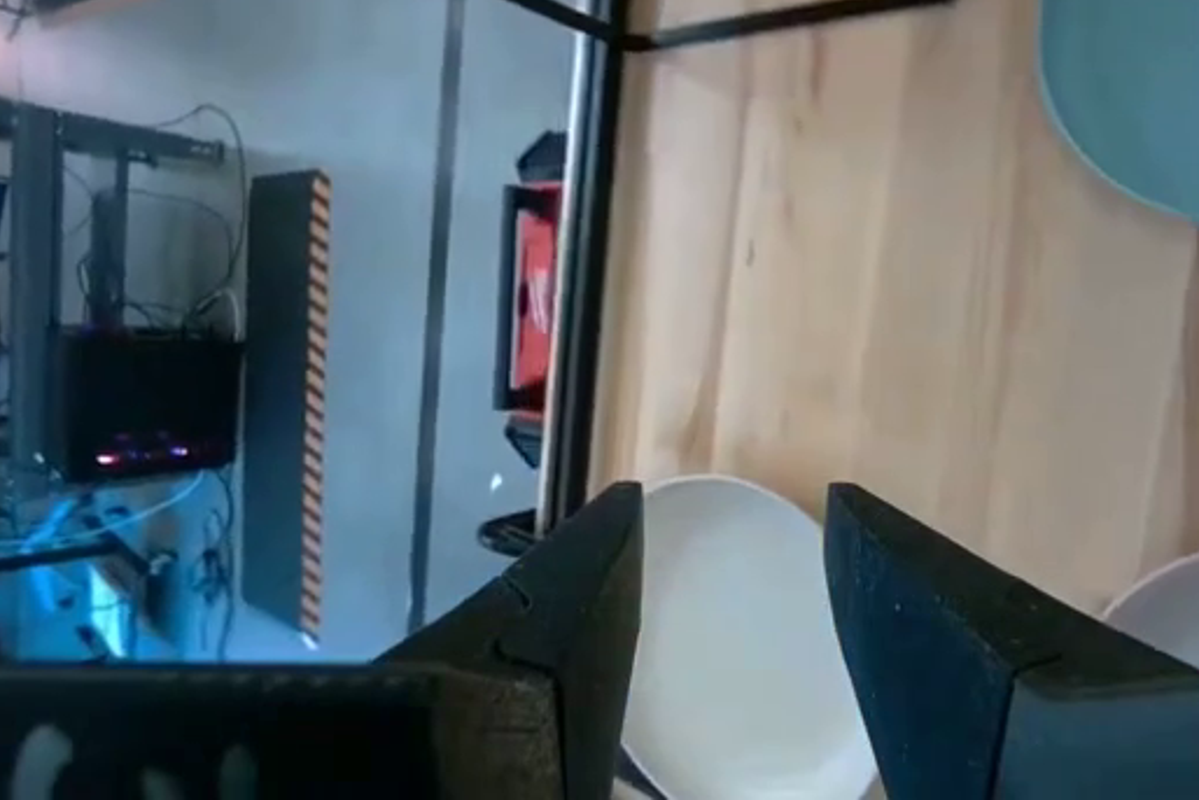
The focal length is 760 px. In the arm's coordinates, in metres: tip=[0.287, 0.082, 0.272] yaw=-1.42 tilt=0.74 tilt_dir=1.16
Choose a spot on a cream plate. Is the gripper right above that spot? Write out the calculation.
Cream plate: at (717, 637)
Spot straight below the gripper: (1093, 440)
Error right in the picture ≈ -0.201 m
Error up in the picture ≈ -0.124 m
Picture right, in the arm's axes = (cos(yaw), sin(yaw)) = (cos(-1.42), sin(-1.42)) = (0.150, -0.989)
Picture up, in the arm's axes = (-sin(yaw), cos(yaw)) = (0.989, 0.150)
Move = error right × picture right + error up × picture up = -0.201 × (0.150, -0.989) + (-0.124) × (0.989, 0.150) = (-0.153, 0.180) m
Goal = tip + move = (0.287, 0.082) + (-0.153, 0.180) = (0.134, 0.262) m
Distance to move = √((-0.153)² + 0.180²) = 0.236 m
Lined up (within 0.02 m)? 0.236 ≥ 0.02, so no
